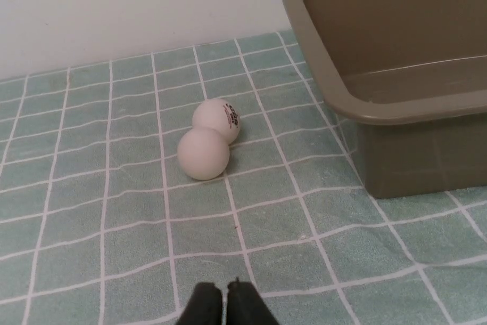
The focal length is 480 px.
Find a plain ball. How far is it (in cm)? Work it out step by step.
Position in the image: (203, 145)
Opposite edges: (184, 134), (221, 172)
Span in the image = √((221 - 184)² + (172 - 134)²) = 53 px
Actual span ≈ 4.0 cm
Depth = focal length · actual span / span in the image = 480 · 4.0 / 53 = 36.2 cm
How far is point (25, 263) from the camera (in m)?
0.33
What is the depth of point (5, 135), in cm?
46.4
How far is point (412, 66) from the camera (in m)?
0.45
